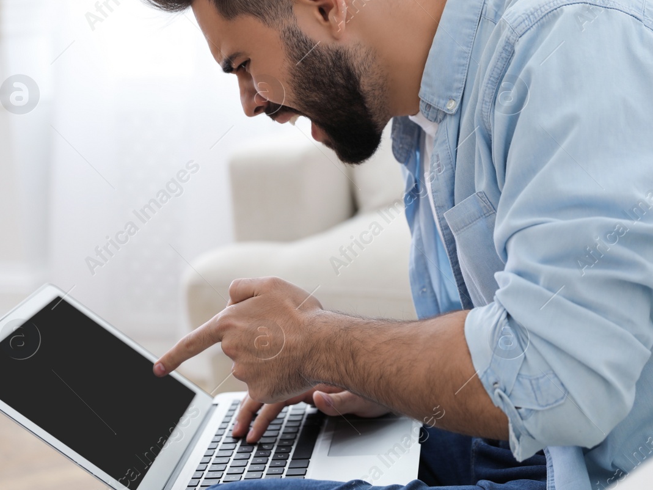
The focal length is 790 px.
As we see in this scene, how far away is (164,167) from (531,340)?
190 centimetres

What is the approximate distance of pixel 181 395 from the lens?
3.02 ft

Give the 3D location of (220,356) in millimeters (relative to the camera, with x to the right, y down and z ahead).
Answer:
(-208, 220, 1589)

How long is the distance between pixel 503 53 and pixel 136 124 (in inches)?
72.7

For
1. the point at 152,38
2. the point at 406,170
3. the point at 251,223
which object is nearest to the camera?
the point at 406,170

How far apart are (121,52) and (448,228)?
172 cm

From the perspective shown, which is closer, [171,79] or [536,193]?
[536,193]

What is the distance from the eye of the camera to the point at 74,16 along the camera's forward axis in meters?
2.28

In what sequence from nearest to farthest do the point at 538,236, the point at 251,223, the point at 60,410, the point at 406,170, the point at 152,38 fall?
the point at 538,236, the point at 60,410, the point at 406,170, the point at 251,223, the point at 152,38

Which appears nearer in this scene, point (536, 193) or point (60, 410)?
point (536, 193)

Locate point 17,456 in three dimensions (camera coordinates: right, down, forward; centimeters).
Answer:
(-70, 48, 187)

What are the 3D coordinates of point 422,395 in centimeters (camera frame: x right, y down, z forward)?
(8, 12, 63)

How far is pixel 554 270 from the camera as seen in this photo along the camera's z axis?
55 centimetres

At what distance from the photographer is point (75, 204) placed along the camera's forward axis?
2347 millimetres

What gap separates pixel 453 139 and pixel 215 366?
38.1 inches

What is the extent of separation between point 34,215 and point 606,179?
222 cm

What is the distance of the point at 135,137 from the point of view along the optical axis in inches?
93.6

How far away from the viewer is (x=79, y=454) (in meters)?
0.73

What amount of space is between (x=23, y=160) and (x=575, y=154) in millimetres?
2146

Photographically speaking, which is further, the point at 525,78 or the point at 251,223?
the point at 251,223

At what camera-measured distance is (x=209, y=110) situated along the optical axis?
218 cm

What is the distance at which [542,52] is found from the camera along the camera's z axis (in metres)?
0.62

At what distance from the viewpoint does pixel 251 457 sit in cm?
84
